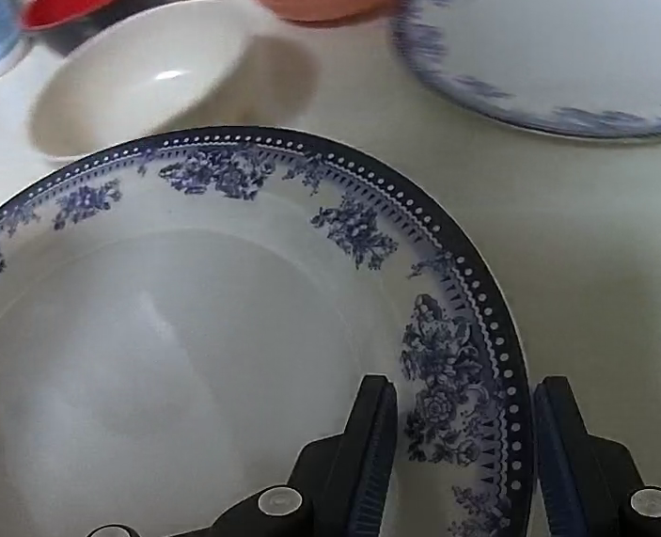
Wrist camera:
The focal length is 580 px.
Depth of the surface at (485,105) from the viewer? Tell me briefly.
I'd say 25.4 cm.
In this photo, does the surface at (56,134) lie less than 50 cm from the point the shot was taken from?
Yes
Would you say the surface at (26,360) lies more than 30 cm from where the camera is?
No
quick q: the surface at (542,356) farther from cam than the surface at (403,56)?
No
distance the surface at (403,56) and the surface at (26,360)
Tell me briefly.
About 22.7 cm apart.
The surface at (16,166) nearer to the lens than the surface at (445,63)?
No
